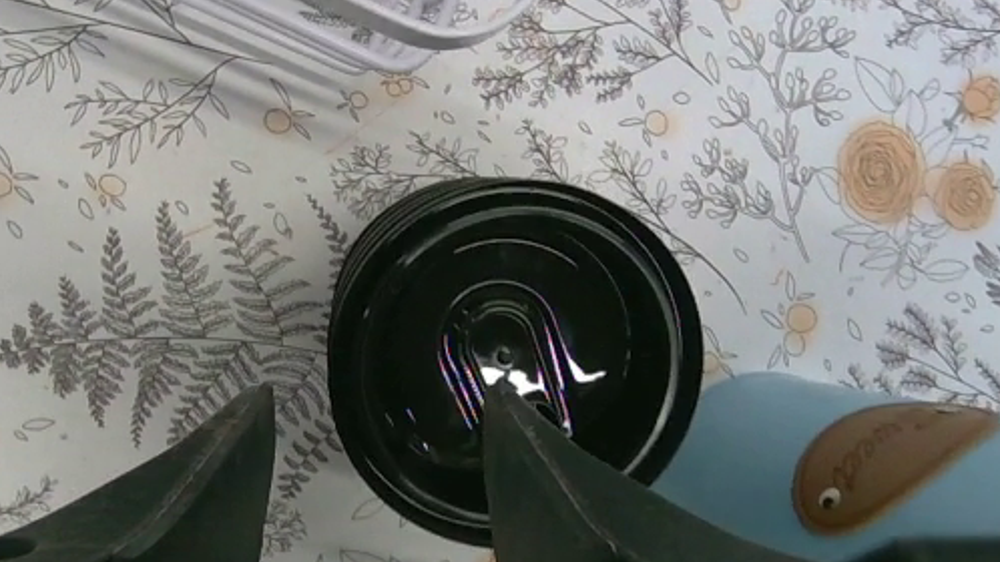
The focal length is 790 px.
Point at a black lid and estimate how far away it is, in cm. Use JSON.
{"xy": [484, 284], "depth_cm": 19.7}
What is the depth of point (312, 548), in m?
0.263
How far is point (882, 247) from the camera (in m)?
0.303
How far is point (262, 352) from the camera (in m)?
0.257
